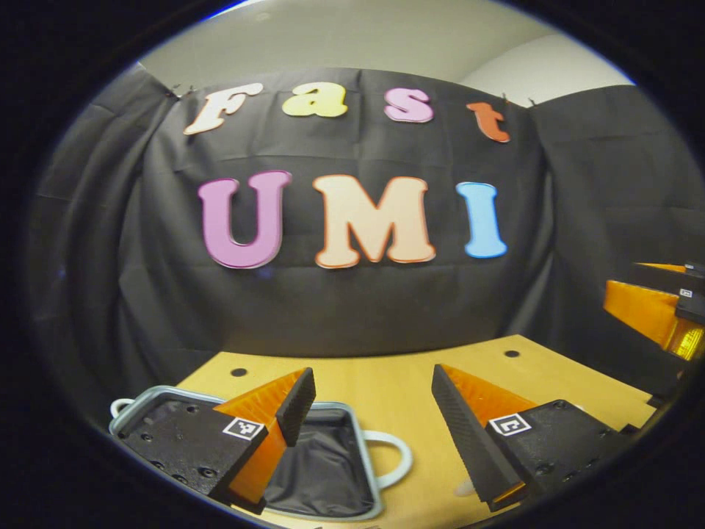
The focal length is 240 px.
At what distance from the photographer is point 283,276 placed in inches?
25.37

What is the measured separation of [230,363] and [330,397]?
36.2cm

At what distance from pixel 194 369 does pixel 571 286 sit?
4.819 feet

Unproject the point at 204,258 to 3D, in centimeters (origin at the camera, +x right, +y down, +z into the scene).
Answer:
(-46.2, -2.5, 62.8)

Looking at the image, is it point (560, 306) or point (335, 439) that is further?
point (560, 306)

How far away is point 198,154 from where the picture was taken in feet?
1.915

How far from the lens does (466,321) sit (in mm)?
689

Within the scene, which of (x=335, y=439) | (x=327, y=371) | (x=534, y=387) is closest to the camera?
(x=335, y=439)

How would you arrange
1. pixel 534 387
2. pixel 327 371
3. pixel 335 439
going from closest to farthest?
pixel 335 439 < pixel 534 387 < pixel 327 371

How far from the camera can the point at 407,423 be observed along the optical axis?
0.351 metres

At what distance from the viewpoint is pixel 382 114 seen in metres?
0.611

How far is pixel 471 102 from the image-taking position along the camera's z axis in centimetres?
62.0

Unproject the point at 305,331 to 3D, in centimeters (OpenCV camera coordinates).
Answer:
(-14.5, 22.8, 67.1)

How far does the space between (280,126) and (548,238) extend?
1.037 meters

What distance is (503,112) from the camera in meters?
0.635

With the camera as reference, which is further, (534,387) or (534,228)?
(534,228)

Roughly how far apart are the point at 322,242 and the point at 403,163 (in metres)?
0.358

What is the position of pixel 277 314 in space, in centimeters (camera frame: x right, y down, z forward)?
(-22.6, 16.5, 66.1)

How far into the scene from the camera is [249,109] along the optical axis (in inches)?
22.51

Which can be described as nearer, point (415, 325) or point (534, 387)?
point (534, 387)

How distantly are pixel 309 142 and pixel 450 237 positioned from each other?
0.531 metres

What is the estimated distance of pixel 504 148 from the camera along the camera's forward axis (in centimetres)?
64.1

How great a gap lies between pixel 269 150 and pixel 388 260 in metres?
0.516
